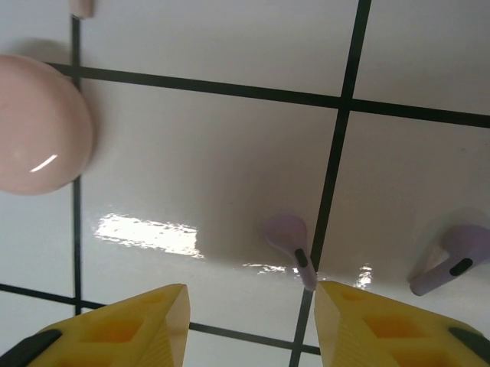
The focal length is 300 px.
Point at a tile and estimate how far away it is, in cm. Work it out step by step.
Pixel: (285, 45)
Endpoints: (93, 19), (349, 48)
Size in the image = √((349 − 93)² + (48 − 19)²) = 258 px
Physical size ≈ 9.1 cm
Depth = focal length × physical size / size in the image = 300 × 9.1 / 258 = 10.6 cm
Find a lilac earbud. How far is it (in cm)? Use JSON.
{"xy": [467, 242], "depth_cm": 10.2}
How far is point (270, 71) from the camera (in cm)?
10.4
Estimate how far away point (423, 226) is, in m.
0.109
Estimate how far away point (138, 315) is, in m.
0.071
